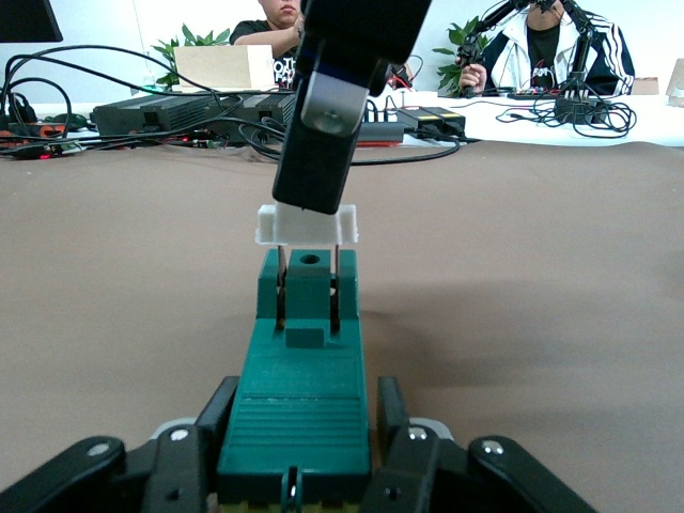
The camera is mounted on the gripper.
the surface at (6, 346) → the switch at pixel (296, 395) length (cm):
17.5
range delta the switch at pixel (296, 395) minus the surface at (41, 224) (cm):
-22.1
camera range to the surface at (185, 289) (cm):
25.8
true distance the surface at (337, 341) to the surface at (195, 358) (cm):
8.4
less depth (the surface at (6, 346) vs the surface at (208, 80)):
surface at (6, 346)
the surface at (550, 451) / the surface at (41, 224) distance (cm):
40.8
